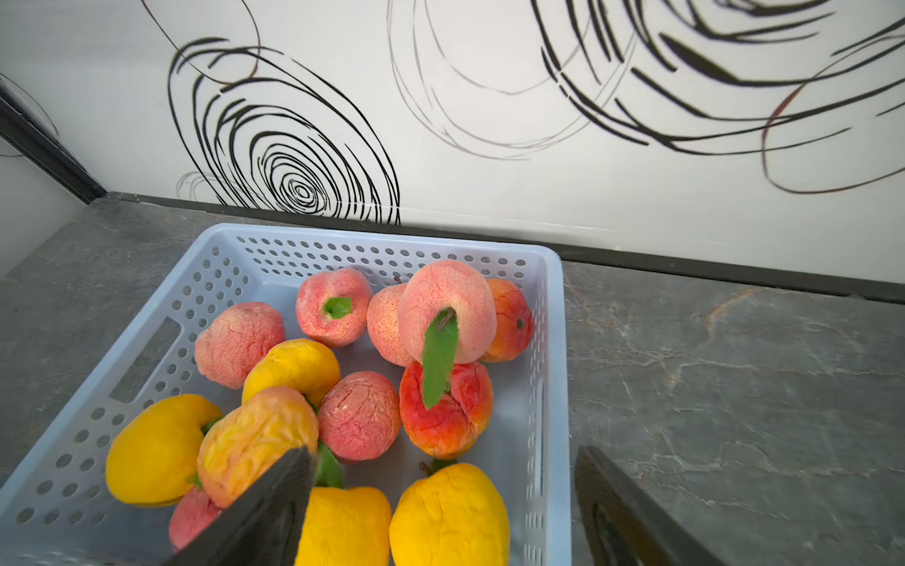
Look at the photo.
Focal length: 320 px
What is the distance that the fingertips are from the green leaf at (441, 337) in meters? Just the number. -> 0.094
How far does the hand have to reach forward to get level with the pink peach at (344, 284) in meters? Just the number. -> 0.182
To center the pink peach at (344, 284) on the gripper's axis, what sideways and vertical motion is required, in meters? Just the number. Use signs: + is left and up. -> (0.088, -0.037)
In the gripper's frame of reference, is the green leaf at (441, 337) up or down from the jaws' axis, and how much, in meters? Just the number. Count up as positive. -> -0.023
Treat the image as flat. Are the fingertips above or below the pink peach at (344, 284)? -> below
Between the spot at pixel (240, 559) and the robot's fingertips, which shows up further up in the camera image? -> the robot's fingertips
